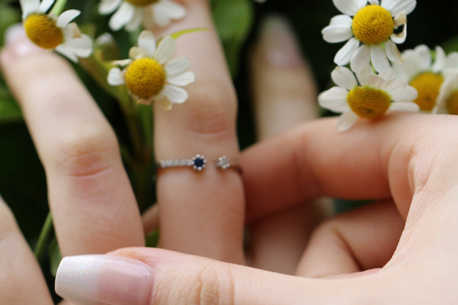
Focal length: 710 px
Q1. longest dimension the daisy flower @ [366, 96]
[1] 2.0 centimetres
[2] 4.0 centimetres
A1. 1

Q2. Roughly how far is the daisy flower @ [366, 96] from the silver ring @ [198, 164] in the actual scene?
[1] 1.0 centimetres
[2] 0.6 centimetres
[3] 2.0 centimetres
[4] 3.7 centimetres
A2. 4

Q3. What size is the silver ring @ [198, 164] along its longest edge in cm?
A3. 1.8 centimetres

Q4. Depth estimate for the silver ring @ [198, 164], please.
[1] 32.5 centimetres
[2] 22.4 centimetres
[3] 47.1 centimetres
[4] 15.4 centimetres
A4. 4

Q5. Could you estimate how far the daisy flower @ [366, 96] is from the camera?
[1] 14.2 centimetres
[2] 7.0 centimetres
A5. 1

